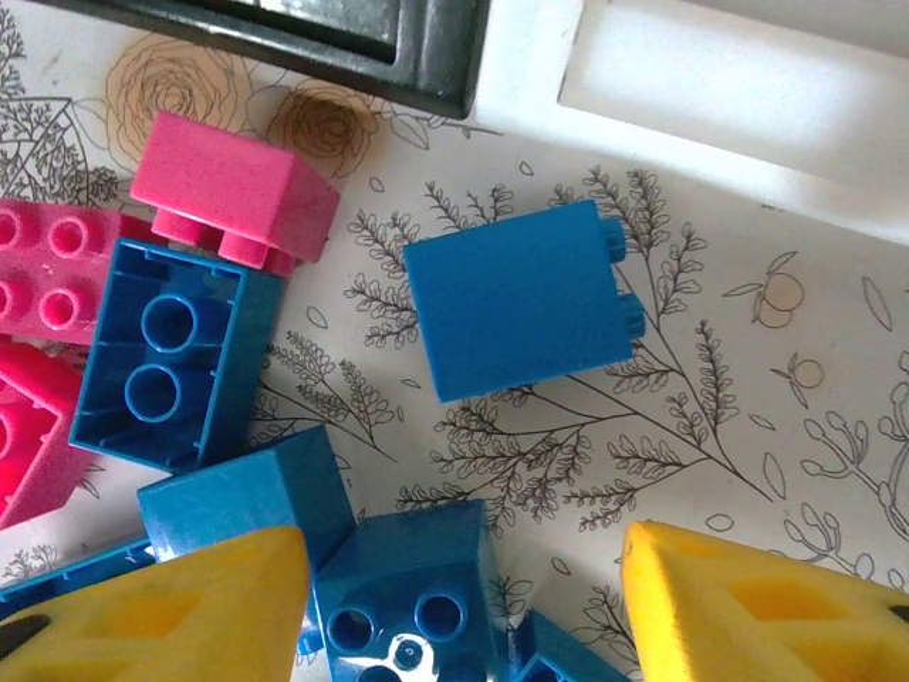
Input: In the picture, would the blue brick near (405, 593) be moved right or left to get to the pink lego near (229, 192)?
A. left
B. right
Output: A
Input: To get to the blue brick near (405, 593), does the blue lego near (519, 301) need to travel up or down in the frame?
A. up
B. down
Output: B
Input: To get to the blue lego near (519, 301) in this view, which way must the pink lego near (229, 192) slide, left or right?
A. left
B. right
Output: B
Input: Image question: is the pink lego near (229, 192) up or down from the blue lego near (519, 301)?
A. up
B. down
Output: A
